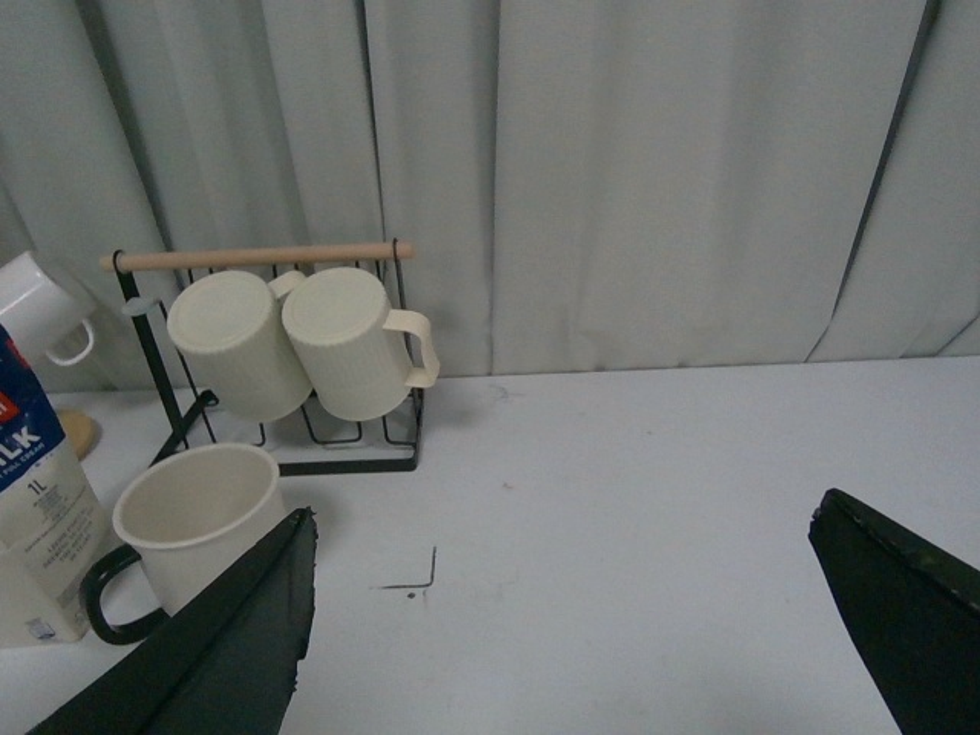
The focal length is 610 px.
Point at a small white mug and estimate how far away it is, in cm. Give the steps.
Pixel: (46, 305)
Opposite edges: (47, 262), (47, 354)
Apparent span = 354 - 262 = 92 px
Physical span ≈ 7.6 cm
Distance from the camera = focal length × physical span / apparent span = 610 × 7.6 / 92 = 50.4 cm
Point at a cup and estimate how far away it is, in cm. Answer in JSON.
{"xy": [345, 329], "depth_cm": 42.0}
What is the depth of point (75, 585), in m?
0.39
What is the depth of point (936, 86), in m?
0.48
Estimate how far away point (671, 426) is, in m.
0.57
